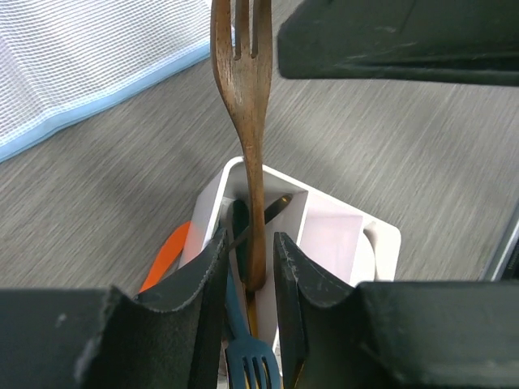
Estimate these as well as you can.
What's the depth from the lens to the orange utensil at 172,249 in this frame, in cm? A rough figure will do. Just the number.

25

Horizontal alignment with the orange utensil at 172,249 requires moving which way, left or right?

left

